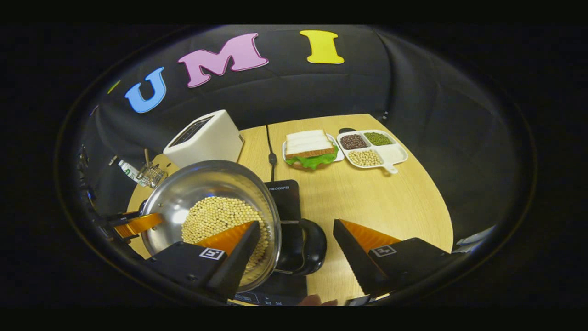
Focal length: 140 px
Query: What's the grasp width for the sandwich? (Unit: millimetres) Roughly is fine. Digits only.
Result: 107
